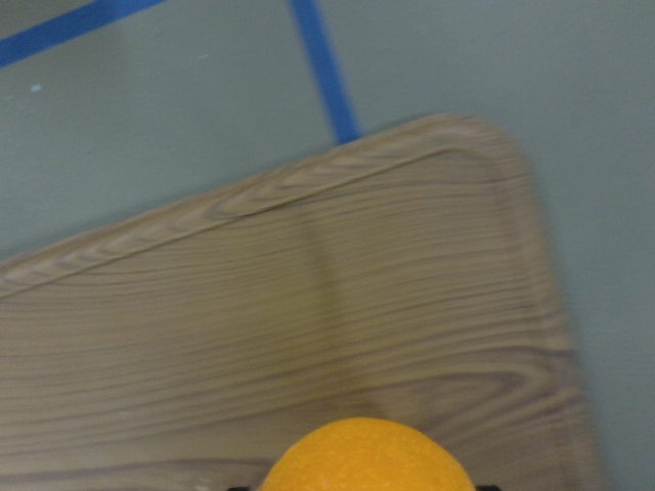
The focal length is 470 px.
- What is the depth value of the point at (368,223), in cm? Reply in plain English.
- From the viewpoint of this photo, the point at (368,223) is 16.6 cm away.
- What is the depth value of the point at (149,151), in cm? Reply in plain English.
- From the viewpoint of this photo, the point at (149,151) is 18.0 cm away.
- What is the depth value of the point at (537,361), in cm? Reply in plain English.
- From the viewpoint of this photo, the point at (537,361) is 16.7 cm away.
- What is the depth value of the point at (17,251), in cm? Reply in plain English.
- From the viewpoint of this photo, the point at (17,251) is 18.3 cm away.
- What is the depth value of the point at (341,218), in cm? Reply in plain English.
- From the viewpoint of this photo, the point at (341,218) is 16.6 cm away.
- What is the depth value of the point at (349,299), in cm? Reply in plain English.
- From the viewpoint of this photo, the point at (349,299) is 16.8 cm away.
